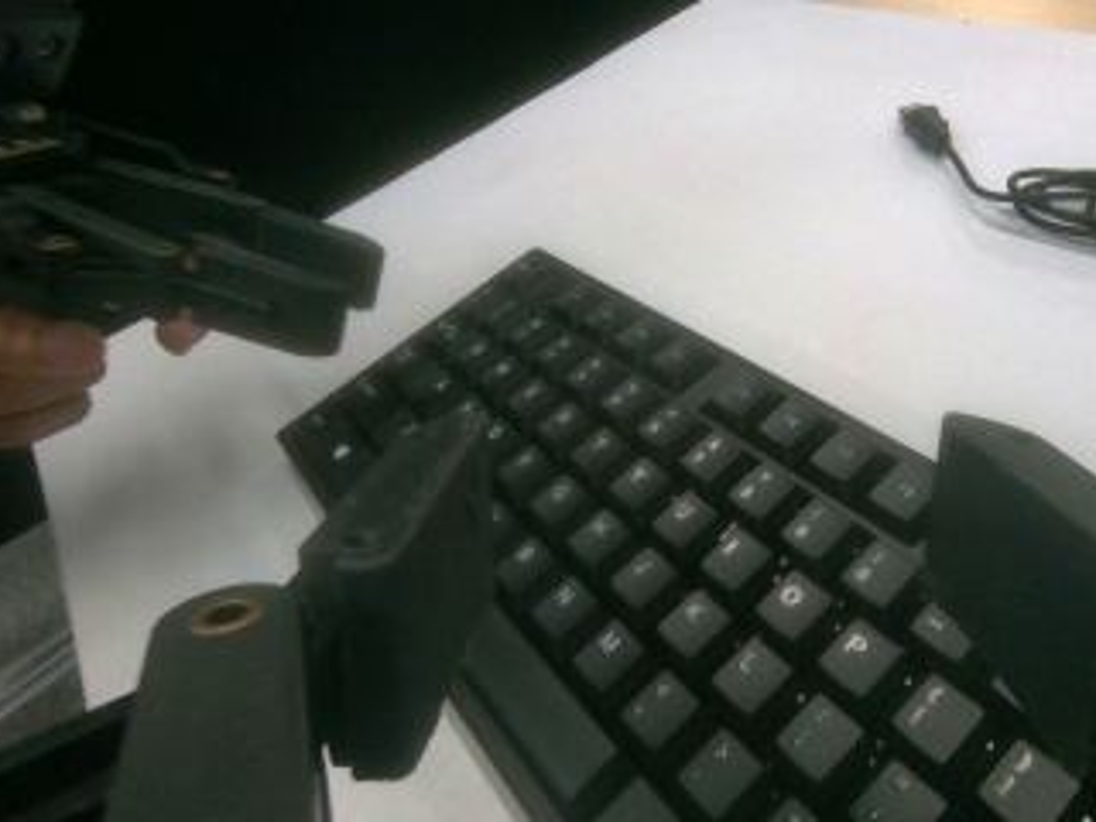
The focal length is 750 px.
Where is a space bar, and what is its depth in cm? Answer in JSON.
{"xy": [570, 755], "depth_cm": 16.2}
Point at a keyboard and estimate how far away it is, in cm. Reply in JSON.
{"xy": [720, 669], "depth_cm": 16.5}
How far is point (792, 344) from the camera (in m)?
0.263
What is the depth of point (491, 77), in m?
0.502
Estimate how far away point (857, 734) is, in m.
0.148
